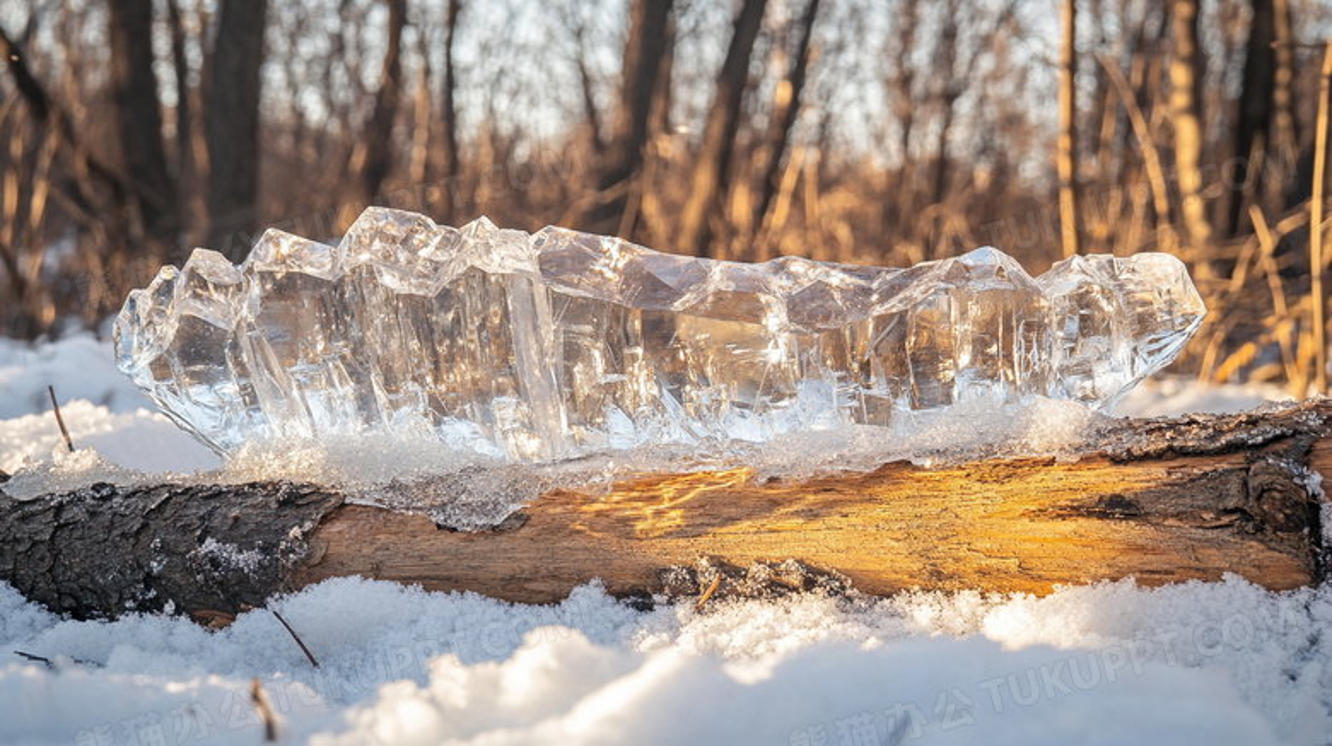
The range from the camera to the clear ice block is 56 cm.
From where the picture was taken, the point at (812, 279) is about 56 cm away.
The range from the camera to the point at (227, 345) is 57 cm.
